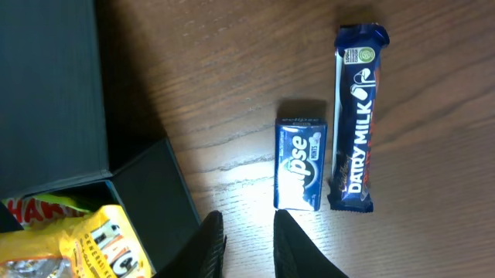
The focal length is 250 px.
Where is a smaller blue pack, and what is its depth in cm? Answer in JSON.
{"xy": [299, 131], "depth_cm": 18.8}
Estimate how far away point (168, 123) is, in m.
0.225
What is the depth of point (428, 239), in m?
0.228
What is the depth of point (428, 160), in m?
0.204
